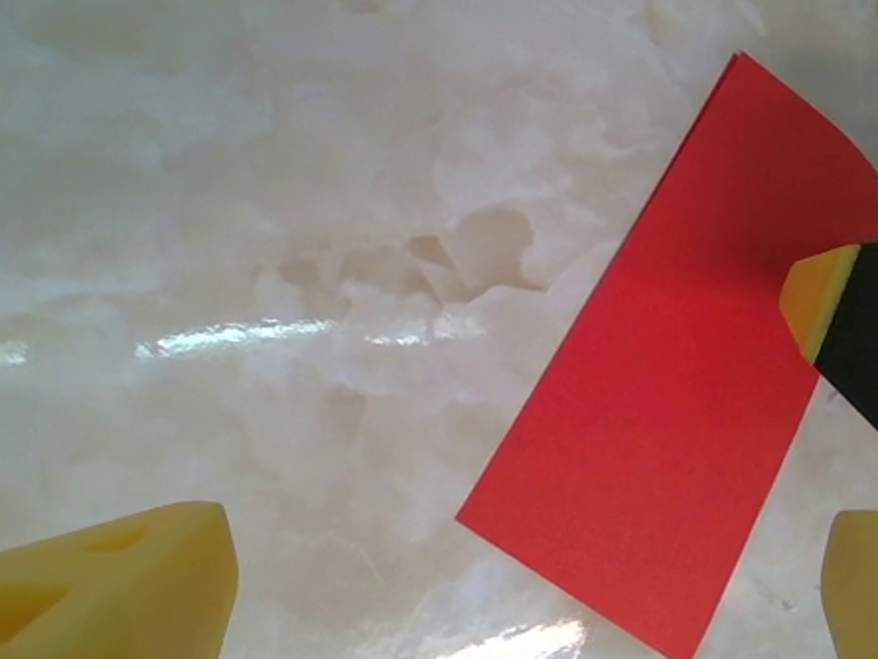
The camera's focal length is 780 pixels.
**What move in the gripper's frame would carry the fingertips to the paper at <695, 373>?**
0.057 metres right; 0.080 metres down; 0.154 metres forward

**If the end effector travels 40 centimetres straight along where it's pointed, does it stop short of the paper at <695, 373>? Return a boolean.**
false

